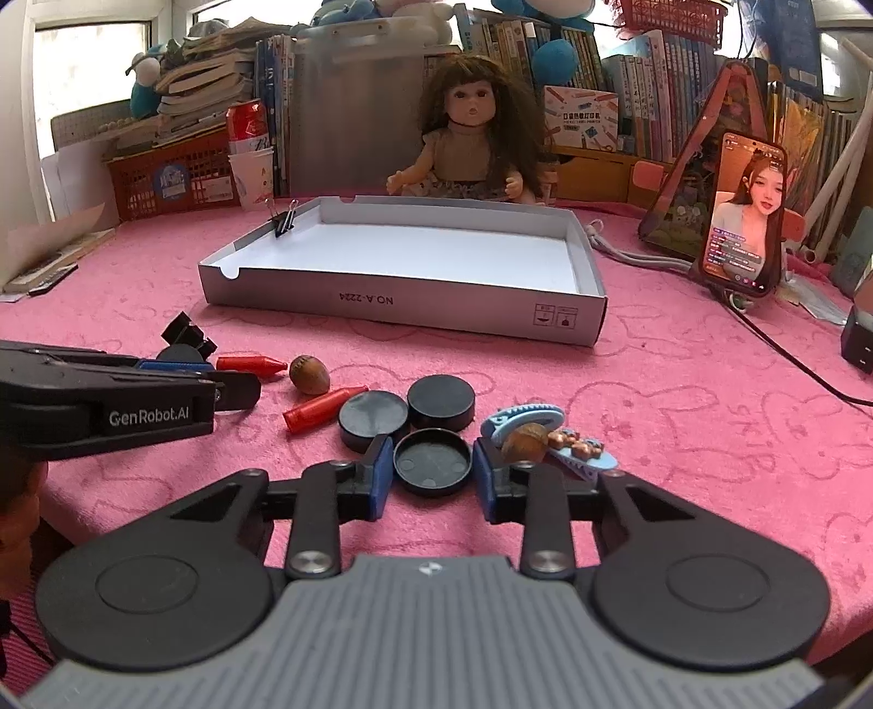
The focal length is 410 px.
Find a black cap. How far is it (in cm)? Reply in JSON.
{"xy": [441, 400], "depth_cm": 19.7}
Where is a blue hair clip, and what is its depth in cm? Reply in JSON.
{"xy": [504, 422], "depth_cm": 17.6}
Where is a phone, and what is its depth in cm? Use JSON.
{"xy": [741, 257], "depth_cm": 29.9}
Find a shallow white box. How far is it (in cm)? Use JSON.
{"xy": [450, 264], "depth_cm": 36.3}
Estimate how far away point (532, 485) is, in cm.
8.8
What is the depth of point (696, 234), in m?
0.38
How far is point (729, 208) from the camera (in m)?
0.30
